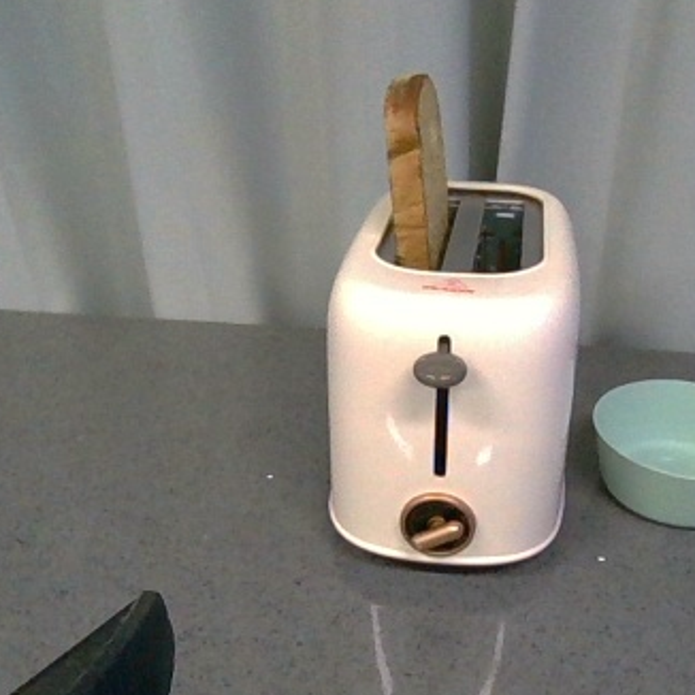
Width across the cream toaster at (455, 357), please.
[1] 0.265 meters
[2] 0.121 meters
[2] 0.121 meters
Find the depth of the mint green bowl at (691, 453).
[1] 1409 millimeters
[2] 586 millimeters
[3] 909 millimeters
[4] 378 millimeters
[2] 586 millimeters
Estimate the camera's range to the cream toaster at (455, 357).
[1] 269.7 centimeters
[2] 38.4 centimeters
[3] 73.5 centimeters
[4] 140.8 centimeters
[2] 38.4 centimeters
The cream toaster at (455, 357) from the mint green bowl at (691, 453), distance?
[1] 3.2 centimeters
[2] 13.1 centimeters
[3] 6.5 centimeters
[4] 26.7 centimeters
[4] 26.7 centimeters
